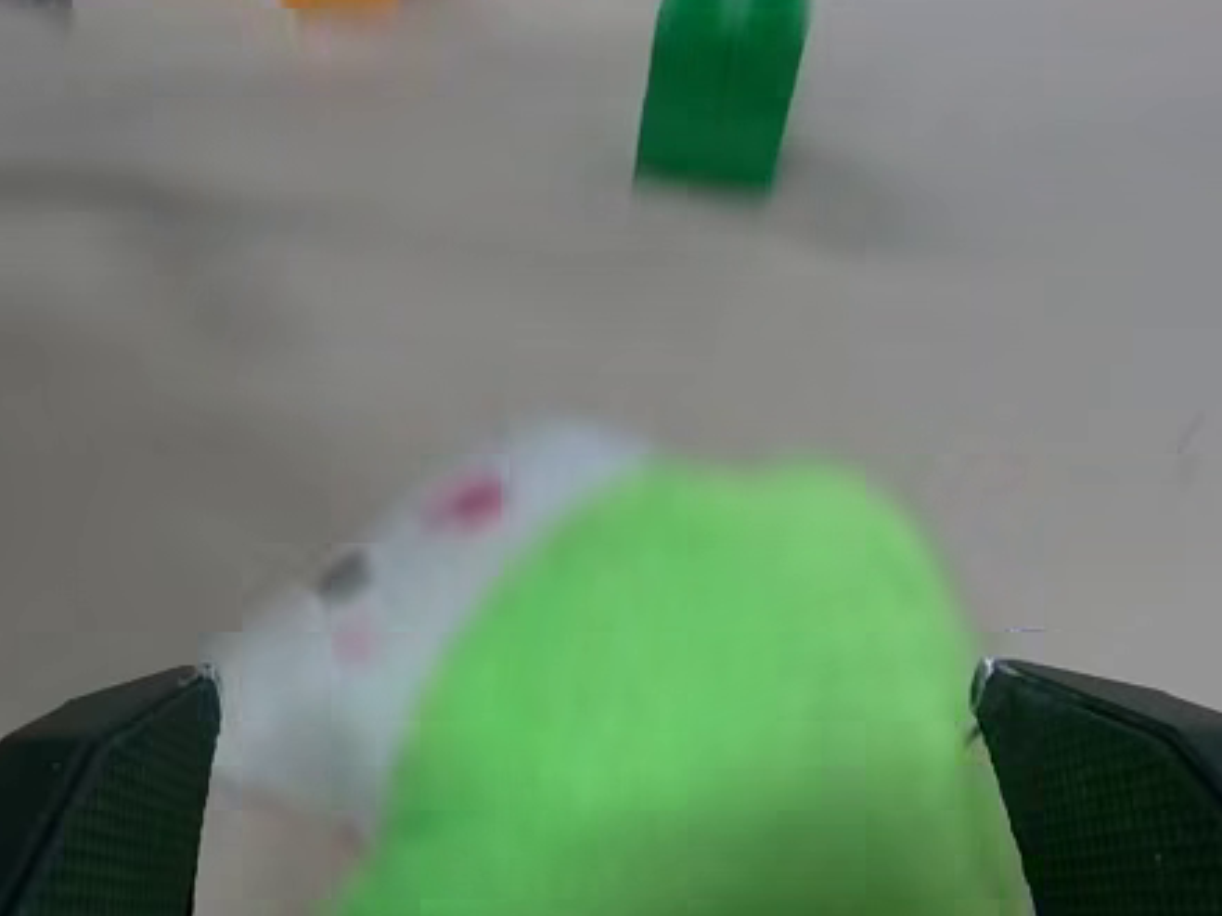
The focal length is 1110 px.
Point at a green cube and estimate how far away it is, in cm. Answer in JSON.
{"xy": [727, 43], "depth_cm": 22.6}
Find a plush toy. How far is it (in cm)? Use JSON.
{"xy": [624, 697], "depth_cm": 11.1}
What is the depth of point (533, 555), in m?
0.13
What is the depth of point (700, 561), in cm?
12.7
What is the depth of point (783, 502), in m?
0.14
